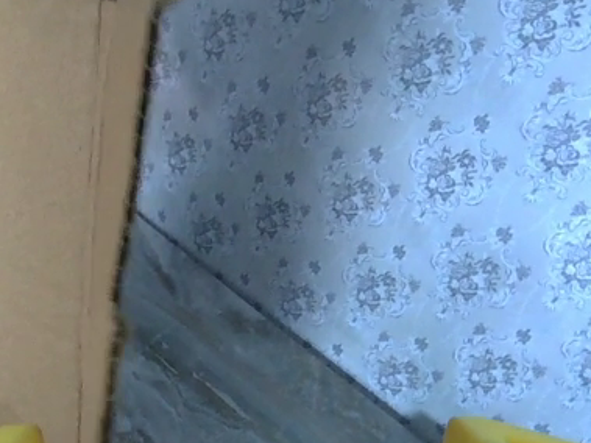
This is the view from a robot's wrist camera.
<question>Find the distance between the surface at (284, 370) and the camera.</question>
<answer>57 cm</answer>
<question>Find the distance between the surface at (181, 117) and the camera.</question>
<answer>59 cm</answer>
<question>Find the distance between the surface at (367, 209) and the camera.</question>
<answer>53 cm</answer>
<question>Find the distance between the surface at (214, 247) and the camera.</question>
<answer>63 cm</answer>
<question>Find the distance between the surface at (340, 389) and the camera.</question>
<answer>58 cm</answer>
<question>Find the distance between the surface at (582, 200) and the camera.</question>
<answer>44 cm</answer>
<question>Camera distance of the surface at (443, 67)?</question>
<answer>45 cm</answer>
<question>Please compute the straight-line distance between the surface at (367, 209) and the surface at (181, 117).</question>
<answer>20 cm</answer>
